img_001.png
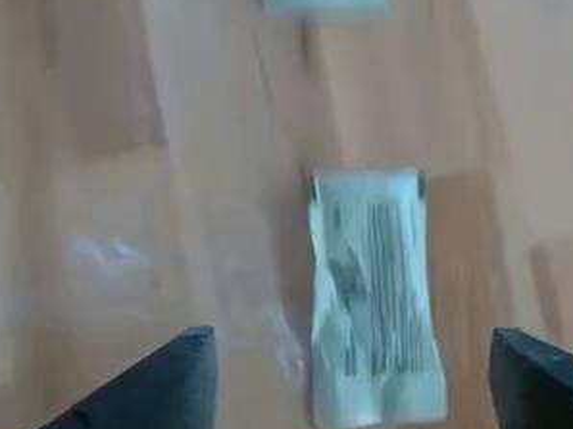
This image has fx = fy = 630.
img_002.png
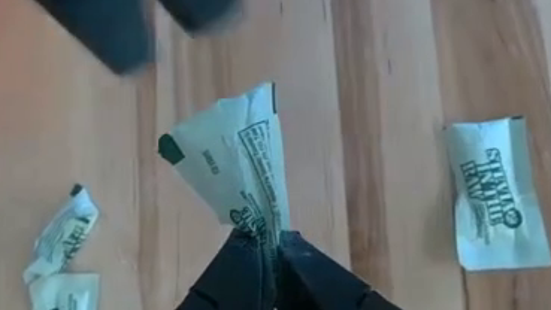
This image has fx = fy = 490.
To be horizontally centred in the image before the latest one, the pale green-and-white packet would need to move left.
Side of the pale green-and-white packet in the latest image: right.
